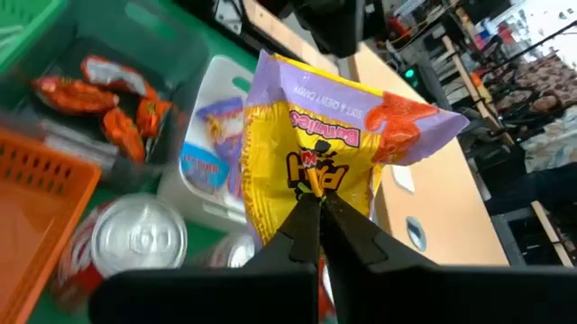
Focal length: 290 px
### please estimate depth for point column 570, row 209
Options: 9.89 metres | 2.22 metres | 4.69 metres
2.22 metres

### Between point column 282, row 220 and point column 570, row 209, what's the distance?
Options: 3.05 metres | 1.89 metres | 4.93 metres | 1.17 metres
3.05 metres

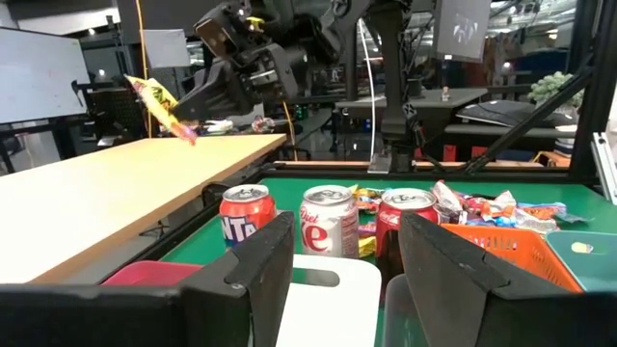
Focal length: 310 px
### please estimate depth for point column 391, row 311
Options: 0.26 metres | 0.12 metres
0.26 metres

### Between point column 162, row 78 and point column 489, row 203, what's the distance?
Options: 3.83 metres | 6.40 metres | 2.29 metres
3.83 metres

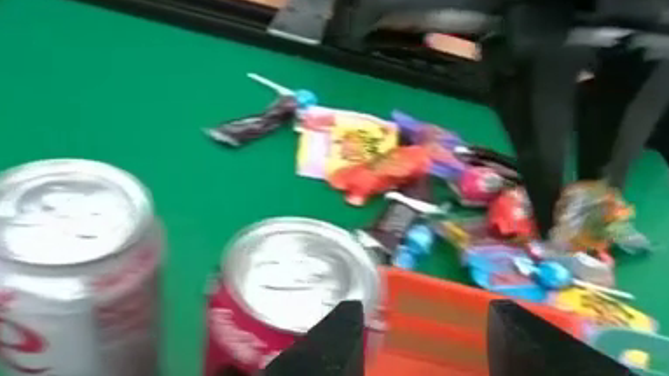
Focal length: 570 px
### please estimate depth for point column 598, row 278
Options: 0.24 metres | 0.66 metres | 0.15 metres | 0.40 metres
0.40 metres

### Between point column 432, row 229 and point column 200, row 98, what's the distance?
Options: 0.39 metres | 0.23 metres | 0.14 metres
0.23 metres

